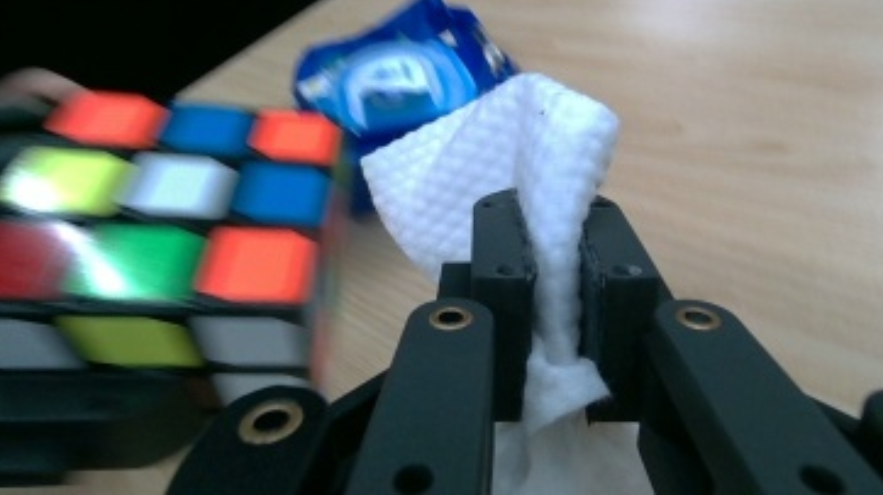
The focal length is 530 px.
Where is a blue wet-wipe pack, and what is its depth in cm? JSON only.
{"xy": [391, 76], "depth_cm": 31.3}
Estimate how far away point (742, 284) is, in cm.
20.3
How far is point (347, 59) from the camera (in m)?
0.358
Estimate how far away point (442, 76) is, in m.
0.321
